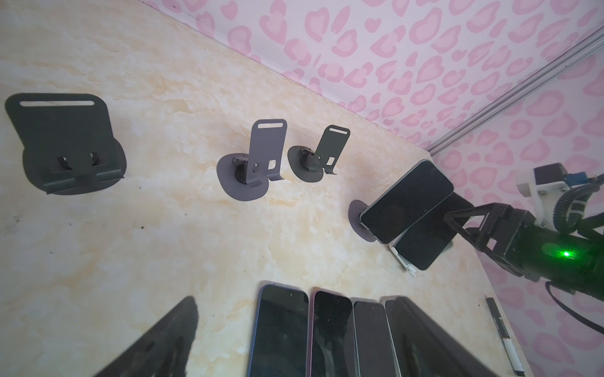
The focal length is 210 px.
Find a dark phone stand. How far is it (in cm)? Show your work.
Pixel: (250, 181)
Edges: (227, 194), (285, 132)
Size in the image = sqrt((285 - 227)^2 + (194 - 132)^2) = 85 px
True size ≈ 12.1 cm
Depth = focal length * true size / size in the image = 210 * 12.1 / 85 = 29.9 cm
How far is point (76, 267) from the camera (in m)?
0.200
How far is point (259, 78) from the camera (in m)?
0.488
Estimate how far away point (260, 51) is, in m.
0.528
